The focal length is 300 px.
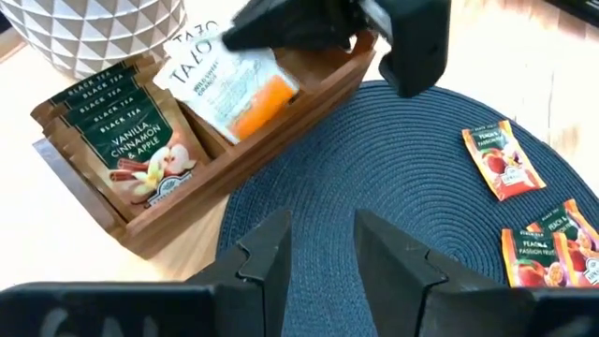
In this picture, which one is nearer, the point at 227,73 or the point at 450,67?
the point at 227,73

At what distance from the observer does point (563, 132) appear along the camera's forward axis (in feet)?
1.134

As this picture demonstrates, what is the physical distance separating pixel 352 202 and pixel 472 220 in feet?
0.377

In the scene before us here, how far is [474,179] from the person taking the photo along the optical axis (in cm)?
29.3

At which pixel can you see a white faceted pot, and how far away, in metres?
[107,27], 0.205 metres

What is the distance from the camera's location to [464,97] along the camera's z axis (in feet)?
1.098

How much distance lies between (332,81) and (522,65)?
0.301 m

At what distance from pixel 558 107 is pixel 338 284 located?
1.162 feet

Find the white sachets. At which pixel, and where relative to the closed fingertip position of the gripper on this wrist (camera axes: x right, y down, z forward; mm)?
(238, 89), offset (-57, -79, 112)

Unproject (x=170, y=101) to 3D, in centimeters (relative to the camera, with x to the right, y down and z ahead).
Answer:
(-8.7, -4.6, 20.1)

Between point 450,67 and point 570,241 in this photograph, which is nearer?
point 570,241

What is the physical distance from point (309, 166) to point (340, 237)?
0.214ft

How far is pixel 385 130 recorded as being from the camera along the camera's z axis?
295 millimetres

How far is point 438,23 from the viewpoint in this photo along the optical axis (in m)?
0.139

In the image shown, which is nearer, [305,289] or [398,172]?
[305,289]

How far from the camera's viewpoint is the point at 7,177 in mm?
214

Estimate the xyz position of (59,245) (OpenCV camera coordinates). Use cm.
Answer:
(-16.3, 5.0, 20.2)

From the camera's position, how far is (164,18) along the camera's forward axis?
23.2 cm

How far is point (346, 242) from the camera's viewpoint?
0.240 m
